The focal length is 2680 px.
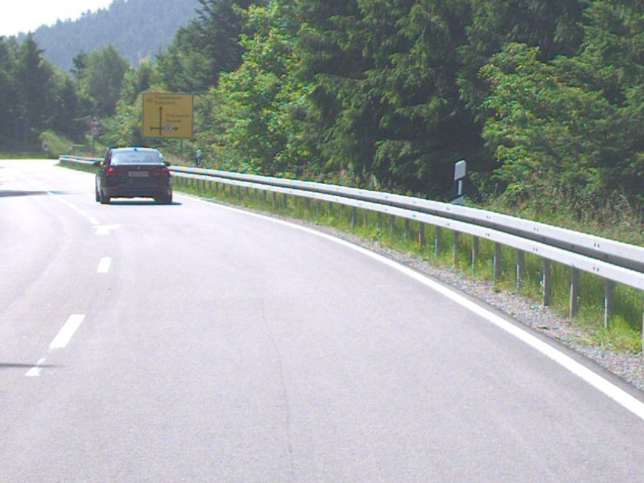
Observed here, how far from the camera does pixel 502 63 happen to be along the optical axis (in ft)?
237

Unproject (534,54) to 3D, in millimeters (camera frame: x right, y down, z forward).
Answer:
(5256, -4595, 66044)

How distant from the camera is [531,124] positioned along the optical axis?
67178 millimetres

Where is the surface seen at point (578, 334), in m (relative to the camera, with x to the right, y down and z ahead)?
(2.08, 0.75, 21.67)

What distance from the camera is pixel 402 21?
7961cm

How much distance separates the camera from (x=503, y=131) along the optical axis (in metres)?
75.4

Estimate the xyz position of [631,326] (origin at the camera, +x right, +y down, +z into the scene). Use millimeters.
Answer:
(2503, 678, 21567)

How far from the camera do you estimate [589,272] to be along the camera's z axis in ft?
79.9

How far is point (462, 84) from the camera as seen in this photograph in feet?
246

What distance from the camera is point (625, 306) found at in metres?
22.3

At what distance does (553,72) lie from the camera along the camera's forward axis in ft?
229

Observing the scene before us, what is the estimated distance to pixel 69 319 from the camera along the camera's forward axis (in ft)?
76.3
